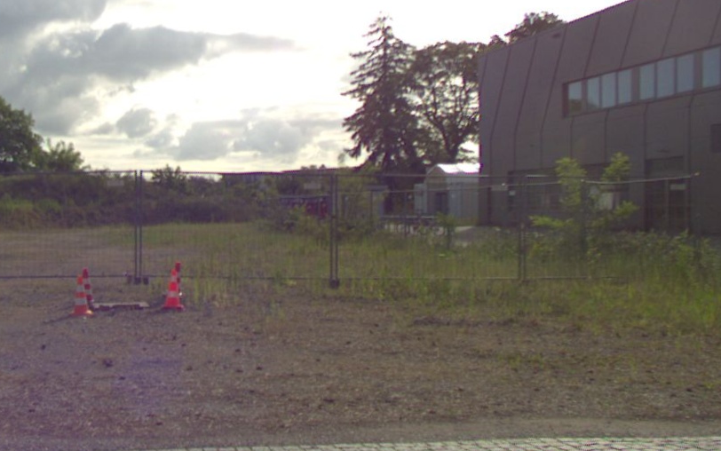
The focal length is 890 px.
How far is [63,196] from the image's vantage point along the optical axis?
66.6 meters

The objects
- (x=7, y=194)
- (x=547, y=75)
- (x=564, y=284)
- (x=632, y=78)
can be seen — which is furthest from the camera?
(x=7, y=194)

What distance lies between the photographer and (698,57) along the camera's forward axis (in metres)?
38.7

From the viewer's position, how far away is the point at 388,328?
10964mm

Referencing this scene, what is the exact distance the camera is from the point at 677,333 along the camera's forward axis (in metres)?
11.1

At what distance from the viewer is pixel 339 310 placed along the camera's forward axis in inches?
493

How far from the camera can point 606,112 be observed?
43.9 meters

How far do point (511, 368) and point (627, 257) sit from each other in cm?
1143

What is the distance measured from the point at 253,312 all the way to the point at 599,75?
1409 inches

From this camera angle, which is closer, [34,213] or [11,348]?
[11,348]

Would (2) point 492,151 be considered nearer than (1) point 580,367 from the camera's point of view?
No

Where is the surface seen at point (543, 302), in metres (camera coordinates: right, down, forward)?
(2.60, 1.10, 14.19)

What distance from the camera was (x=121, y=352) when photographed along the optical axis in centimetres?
872

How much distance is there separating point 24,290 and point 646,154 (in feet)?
107

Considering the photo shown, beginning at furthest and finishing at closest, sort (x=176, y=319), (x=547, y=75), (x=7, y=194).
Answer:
(x=7, y=194) → (x=547, y=75) → (x=176, y=319)

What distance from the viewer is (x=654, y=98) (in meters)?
40.9

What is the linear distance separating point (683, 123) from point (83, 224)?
1607 inches

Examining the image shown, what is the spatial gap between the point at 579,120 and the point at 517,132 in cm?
595

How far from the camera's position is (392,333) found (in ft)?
34.3

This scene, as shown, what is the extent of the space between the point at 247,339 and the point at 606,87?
39392mm

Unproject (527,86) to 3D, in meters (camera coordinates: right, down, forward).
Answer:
(8.50, -7.23, 50.47)

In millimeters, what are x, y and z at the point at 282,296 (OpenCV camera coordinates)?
(-1218, 1064, 13662)
